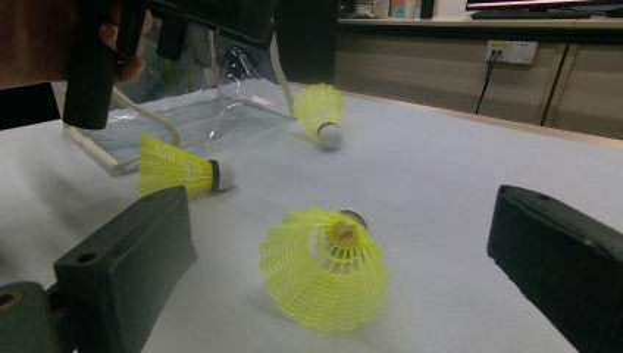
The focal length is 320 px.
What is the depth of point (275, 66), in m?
0.409
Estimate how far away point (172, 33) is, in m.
0.224
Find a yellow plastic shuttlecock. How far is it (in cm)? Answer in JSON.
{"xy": [325, 274], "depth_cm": 18.6}
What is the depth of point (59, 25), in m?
0.186
